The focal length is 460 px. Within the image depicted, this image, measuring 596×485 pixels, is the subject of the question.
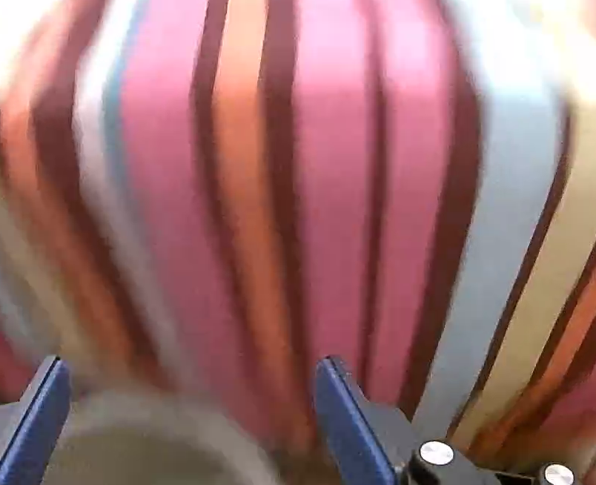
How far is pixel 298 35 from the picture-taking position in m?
0.16

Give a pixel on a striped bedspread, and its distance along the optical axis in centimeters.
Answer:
(334, 176), 17.1 centimeters

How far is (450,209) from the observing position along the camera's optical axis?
0.583 feet

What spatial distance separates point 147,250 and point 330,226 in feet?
0.28

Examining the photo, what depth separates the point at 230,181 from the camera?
176 millimetres

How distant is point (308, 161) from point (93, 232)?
10.8 centimetres

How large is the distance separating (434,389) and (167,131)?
229mm

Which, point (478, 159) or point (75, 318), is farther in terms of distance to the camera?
point (75, 318)

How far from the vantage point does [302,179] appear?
174mm

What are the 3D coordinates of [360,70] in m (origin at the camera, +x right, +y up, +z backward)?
(0.024, 0.059, -0.151)

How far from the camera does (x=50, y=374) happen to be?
94 millimetres

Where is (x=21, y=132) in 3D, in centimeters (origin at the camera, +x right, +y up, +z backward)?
(-11.6, 4.9, -16.6)

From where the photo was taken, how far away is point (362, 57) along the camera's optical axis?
15.1 centimetres

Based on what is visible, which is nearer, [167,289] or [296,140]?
[296,140]

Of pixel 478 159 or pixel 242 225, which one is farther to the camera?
pixel 242 225

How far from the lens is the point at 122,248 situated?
206 mm

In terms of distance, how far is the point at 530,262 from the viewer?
0.637 feet

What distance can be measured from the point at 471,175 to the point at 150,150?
0.407 feet
